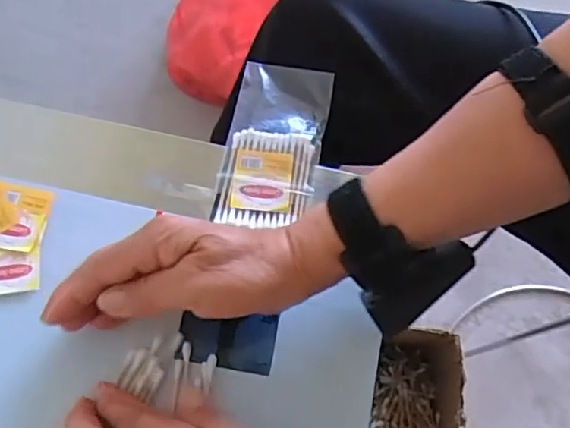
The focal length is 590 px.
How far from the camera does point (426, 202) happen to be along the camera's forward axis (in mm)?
294

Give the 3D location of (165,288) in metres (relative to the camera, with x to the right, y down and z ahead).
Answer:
(-0.062, 0.039, 0.308)

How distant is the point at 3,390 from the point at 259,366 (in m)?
0.15

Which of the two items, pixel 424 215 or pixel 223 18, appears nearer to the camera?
pixel 424 215

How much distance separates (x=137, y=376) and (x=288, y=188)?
152mm

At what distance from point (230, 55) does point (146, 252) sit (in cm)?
56.2

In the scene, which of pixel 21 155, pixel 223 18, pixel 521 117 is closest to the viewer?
pixel 521 117

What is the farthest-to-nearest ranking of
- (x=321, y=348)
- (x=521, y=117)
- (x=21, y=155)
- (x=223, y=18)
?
(x=223, y=18)
(x=21, y=155)
(x=321, y=348)
(x=521, y=117)

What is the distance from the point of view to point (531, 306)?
83.8 cm

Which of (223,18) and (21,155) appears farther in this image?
(223,18)

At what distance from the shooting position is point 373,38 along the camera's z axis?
1.338 feet

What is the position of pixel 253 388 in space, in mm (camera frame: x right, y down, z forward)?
(-19, 106, 363)

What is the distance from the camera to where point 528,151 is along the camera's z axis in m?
0.28

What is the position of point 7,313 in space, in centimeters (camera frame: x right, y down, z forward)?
(-17.1, 6.1, 37.0)

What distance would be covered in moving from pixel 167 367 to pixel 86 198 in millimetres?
126

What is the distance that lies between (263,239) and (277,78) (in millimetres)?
163

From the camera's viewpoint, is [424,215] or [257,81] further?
[257,81]

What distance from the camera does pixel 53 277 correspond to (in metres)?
0.38

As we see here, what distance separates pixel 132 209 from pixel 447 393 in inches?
20.32

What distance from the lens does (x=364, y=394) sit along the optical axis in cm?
36.1

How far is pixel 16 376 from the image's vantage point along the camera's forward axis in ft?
1.18

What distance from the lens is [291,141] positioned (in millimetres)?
414

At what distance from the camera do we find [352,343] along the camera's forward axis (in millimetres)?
370
